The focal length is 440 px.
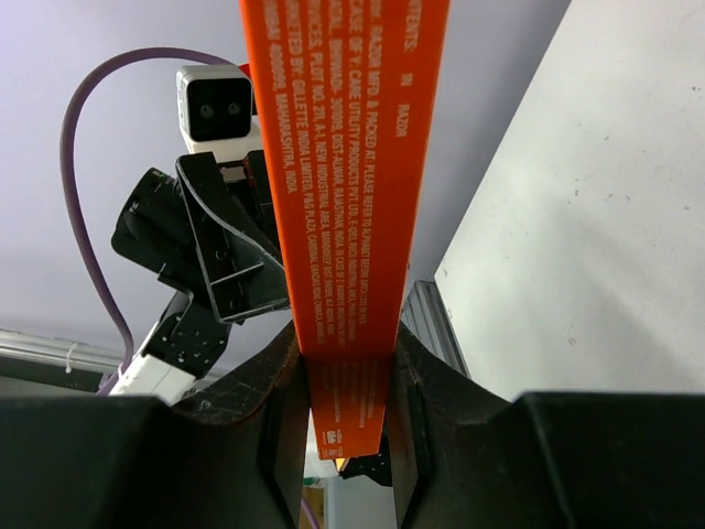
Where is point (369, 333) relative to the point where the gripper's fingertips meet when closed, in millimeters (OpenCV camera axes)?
(8, -1, -42)

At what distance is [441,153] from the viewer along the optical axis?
1.971ft

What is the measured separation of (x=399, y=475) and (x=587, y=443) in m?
0.070

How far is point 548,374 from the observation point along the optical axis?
37.6 centimetres

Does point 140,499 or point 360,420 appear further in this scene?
point 360,420

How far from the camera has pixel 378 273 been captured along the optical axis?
92mm

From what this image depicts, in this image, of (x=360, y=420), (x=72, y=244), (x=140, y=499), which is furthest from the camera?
(x=72, y=244)

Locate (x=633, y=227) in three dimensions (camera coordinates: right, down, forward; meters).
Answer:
(0.213, -0.027, 0.322)

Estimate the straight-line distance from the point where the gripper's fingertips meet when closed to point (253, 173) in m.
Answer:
0.158

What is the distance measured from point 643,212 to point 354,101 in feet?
1.089

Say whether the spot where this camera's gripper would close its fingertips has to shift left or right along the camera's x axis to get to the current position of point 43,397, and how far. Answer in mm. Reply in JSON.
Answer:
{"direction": "left", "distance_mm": 22}

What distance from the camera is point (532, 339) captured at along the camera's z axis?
15.97 inches

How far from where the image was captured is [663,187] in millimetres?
304

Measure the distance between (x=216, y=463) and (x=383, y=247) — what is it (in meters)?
0.050

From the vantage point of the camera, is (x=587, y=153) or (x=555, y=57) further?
(x=555, y=57)

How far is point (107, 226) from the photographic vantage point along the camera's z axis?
2.073 feet

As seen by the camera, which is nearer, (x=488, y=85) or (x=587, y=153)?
(x=587, y=153)

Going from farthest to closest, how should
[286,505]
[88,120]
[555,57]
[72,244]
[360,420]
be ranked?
1. [72,244]
2. [88,120]
3. [555,57]
4. [360,420]
5. [286,505]

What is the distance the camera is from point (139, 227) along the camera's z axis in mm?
313

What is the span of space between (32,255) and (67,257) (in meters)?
0.053

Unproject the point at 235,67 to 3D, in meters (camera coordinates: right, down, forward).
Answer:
(-0.074, -0.126, 0.278)

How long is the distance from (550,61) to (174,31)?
429 mm

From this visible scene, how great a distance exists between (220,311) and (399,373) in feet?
0.558

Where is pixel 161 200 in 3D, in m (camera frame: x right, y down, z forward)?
(-0.137, -0.046, 0.314)

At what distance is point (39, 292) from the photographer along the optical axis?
0.700m

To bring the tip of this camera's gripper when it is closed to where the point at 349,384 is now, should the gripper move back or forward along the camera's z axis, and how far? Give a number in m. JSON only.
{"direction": "back", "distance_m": 0.025}

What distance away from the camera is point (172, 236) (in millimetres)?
321
